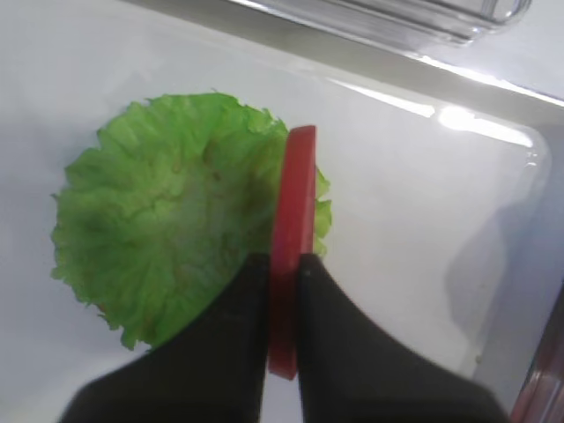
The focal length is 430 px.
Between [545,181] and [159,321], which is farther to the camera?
[545,181]

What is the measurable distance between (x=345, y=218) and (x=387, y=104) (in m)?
0.059

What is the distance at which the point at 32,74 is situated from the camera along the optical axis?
0.202 meters

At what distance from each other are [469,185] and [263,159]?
10.5 cm

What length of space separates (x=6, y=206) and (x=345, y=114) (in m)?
0.169

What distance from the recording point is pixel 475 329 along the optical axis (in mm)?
226

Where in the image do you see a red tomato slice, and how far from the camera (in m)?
[293,204], 0.115 m

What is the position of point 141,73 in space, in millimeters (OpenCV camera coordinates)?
(-67, -59, 203)

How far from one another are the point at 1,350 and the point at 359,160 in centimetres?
20.4

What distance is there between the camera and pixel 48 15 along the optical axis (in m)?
0.199

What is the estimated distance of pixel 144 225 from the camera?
194 millimetres

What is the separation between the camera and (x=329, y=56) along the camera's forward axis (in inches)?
8.06

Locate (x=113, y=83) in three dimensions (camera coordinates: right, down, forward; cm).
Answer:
(-8.0, -5.4, 20.3)

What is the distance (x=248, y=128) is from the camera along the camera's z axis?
0.189m

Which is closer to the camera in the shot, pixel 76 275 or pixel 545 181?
pixel 76 275

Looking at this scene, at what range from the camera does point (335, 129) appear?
0.689ft

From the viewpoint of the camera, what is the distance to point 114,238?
7.62 inches
